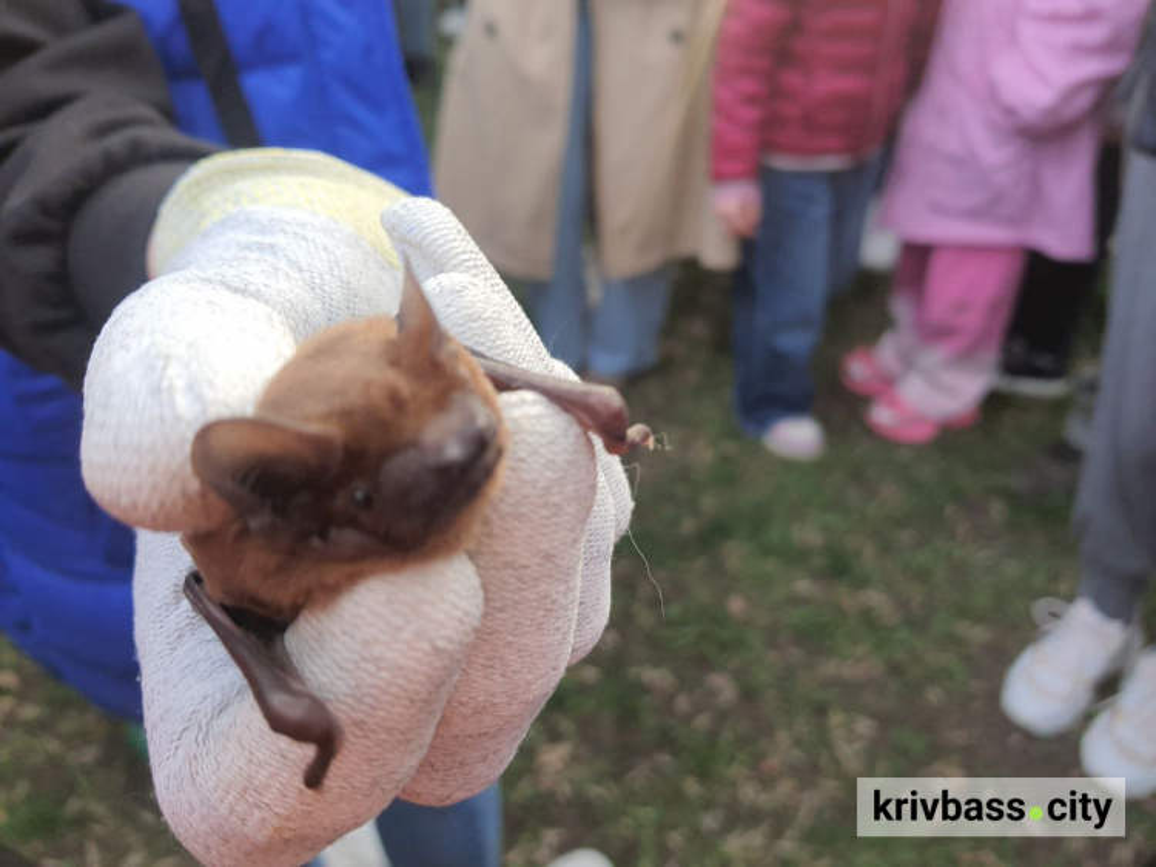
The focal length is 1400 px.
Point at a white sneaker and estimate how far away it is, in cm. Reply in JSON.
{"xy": [1065, 665], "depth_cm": 178.3}
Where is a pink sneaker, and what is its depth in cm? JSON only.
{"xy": [910, 421], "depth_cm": 228.8}
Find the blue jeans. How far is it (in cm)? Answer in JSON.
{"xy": [794, 286], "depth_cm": 214.0}
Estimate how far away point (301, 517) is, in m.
0.984
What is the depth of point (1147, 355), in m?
1.575
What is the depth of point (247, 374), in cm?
101.1
